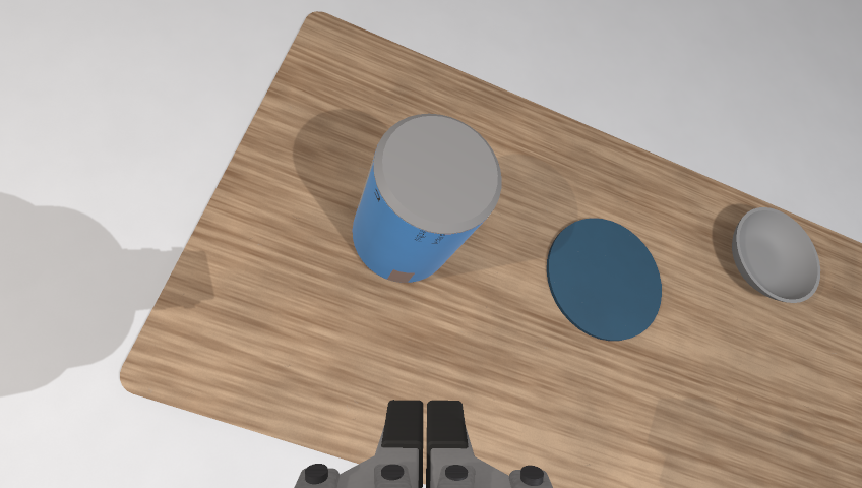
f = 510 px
- Relative to the gripper, how far over to the left or right is the can, in mm? Use a full sentence.
- Measured sideways from the fingers, the position of the can is 1 mm to the left.
- Want to know: the surface at (454,105) or the surface at (322,343), nearer the gripper tips? Use a full sentence.
- Measured against the surface at (454,105) and the surface at (322,343), the gripper tips sit closer to the surface at (322,343).
- How far do I shift left or right to line up with the coaster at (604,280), in mm? Use a full sentence.
- Seen from the wrist camera, the coaster is offset from the fingertips by 142 mm to the right.
- Is the surface at (534,361) left or right of the gripper, and by how much, in mm? Use a full sentence.
- The lateral move that lines the hand up with the surface at (534,361) is 79 mm to the right.
- how far ahead of the gripper tips is the can along its axis
Report lengths in mm. Use a full sentence.
- Looking down the gripper's axis, the fingertips are behind the can by 146 mm.
